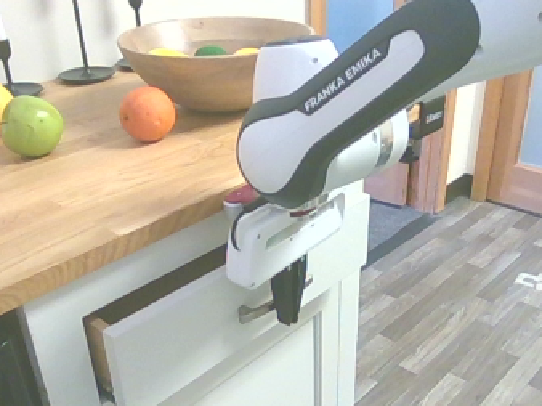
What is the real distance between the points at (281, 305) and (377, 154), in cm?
27.0
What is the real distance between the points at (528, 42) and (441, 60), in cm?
5.9
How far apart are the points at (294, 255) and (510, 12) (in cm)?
38.9
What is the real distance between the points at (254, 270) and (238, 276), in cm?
1.9
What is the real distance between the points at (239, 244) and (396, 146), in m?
0.192
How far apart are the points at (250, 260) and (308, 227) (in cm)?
10.6
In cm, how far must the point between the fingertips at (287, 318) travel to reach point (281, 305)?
2.9
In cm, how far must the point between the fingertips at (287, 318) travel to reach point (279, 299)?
3.9
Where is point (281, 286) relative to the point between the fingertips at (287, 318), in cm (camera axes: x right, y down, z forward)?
-0.8, -4.4, -4.3
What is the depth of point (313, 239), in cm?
76.3
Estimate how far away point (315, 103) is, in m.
0.500
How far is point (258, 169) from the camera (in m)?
0.547
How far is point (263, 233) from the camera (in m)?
0.673
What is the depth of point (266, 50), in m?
0.628
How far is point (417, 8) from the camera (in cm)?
43.3
